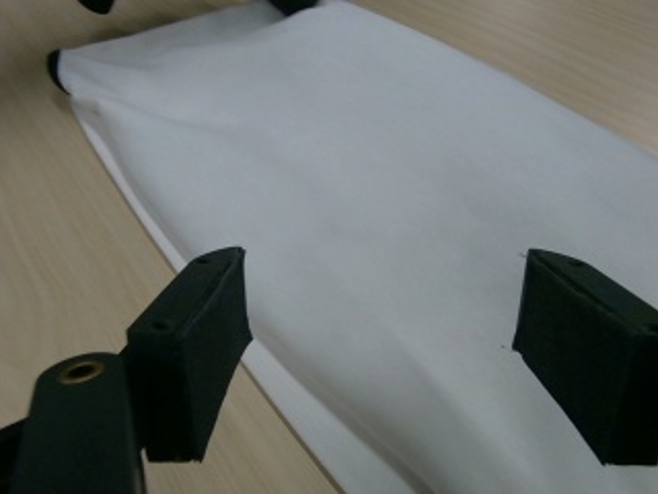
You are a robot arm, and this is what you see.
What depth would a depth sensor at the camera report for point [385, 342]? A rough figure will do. 155 mm
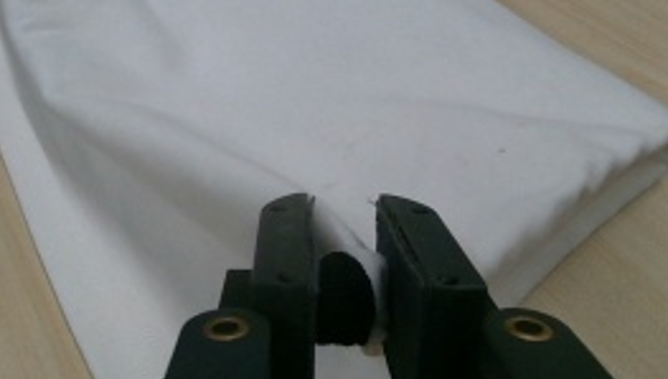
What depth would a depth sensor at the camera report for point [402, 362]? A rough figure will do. 83 mm
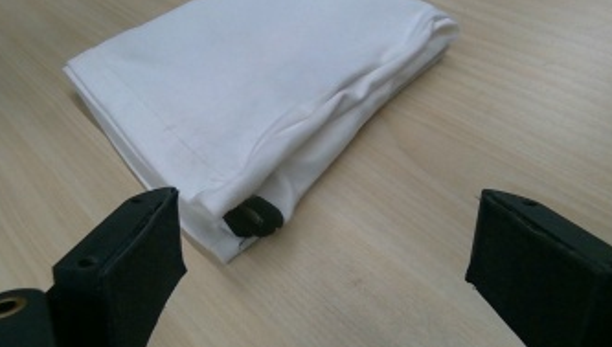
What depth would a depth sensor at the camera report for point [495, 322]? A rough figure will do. 153 mm
